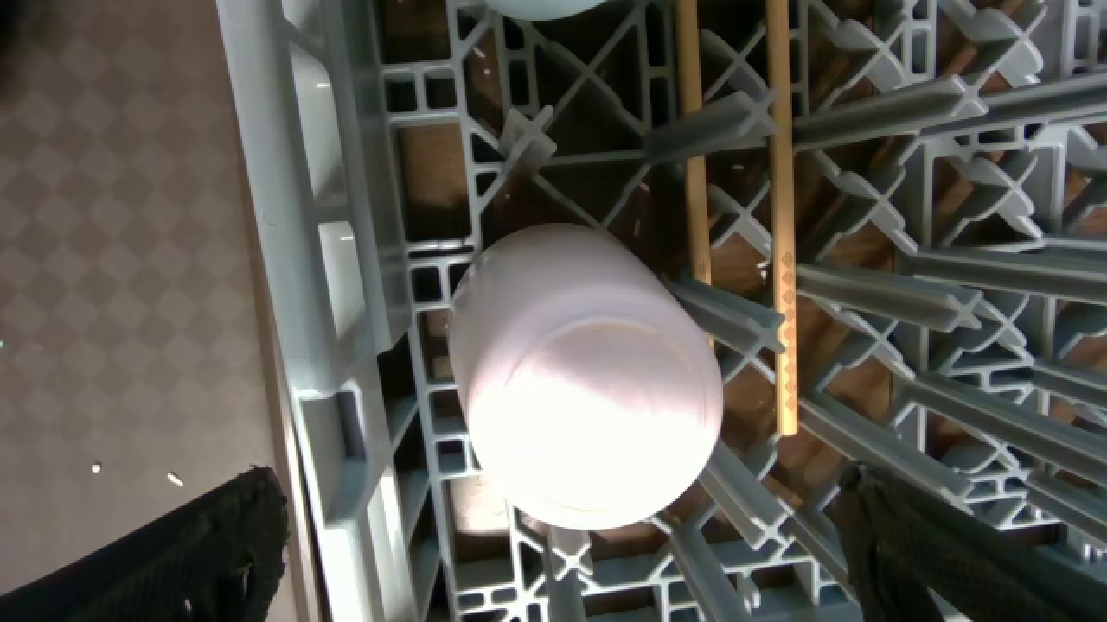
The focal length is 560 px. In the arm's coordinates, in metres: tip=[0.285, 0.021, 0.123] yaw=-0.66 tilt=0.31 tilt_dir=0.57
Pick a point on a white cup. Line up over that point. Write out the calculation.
White cup: at (585, 368)
Where the gripper would land: (535, 456)
Error right in the image ≈ 0.010 m
Error up in the image ≈ 0.019 m
Image right, in the arm's axes = (cos(yaw), sin(yaw)) = (cos(-0.66), sin(-0.66)) = (0.790, -0.613)
Image up, in the arm's axes = (-sin(yaw), cos(yaw)) = (0.613, 0.790)
Move = error right · image right + error up · image up = 0.010 · (0.790, -0.613) + 0.019 · (0.613, 0.790) = (0.020, 0.009) m
New position = tip + move = (0.285, 0.021) + (0.020, 0.009) = (0.305, 0.030) m
Length of the move = √(0.020² + 0.009²) = 0.022 m
Lined up before the move (within 0.02 m)? 0.022 ≥ 0.02, so no
